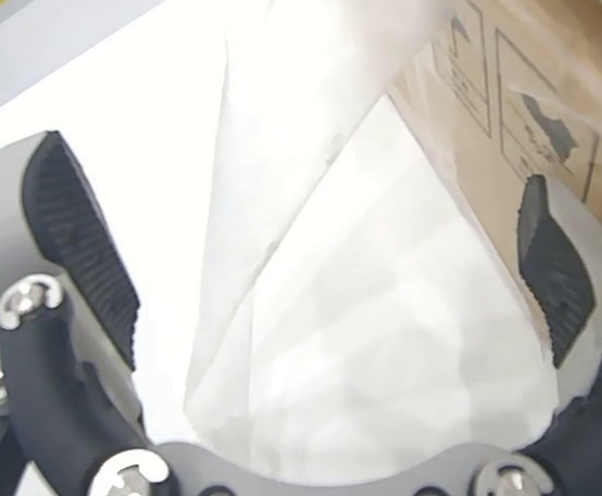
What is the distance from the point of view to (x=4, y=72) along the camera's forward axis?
1592 millimetres

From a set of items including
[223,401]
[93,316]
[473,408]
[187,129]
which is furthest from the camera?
[187,129]

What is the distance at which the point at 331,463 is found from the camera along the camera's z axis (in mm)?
225

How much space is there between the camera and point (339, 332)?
0.245 meters

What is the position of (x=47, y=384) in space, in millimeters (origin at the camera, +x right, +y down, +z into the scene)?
(-36, 19, 80)

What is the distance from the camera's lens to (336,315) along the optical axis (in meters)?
0.249

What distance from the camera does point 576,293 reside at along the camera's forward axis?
97 millimetres

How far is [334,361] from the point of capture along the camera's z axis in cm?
24.1

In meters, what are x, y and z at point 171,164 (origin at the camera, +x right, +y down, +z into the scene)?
(-0.081, -0.052, 0.325)

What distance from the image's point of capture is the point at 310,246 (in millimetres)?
269

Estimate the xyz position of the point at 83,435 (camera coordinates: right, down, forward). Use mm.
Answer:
(-29, 25, 76)

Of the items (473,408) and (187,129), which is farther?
(187,129)

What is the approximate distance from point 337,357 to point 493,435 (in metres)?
0.070

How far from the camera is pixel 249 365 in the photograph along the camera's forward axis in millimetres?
255

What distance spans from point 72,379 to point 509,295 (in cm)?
18.8

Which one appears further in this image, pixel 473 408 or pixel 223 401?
pixel 223 401

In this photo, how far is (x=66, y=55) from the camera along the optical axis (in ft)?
5.000

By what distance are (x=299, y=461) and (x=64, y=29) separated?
5.752 feet

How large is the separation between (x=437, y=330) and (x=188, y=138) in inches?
7.69

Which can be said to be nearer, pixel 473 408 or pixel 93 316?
pixel 93 316

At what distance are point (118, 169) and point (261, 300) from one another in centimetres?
14.4

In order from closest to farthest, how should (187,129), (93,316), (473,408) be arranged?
(93,316), (473,408), (187,129)
